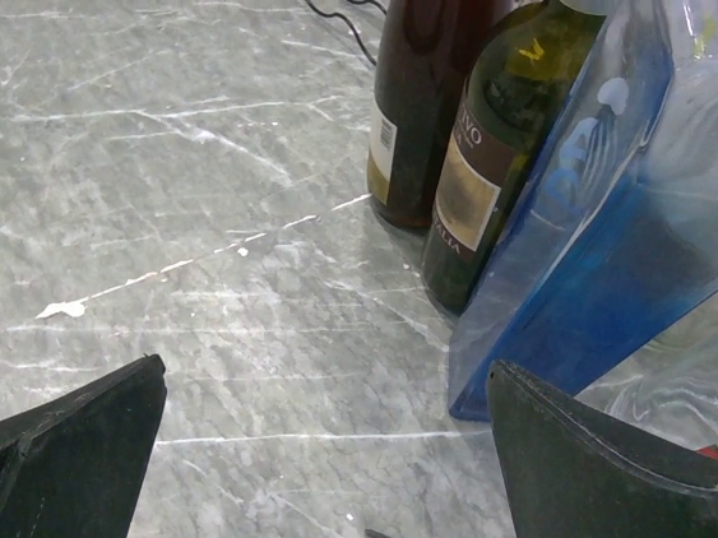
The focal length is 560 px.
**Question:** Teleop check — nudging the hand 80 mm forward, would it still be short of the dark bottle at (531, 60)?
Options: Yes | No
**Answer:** Yes

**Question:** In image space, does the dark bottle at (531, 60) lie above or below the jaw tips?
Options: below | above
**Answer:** above

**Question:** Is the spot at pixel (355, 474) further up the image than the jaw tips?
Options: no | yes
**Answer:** no

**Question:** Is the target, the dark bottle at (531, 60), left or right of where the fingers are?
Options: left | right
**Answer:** right

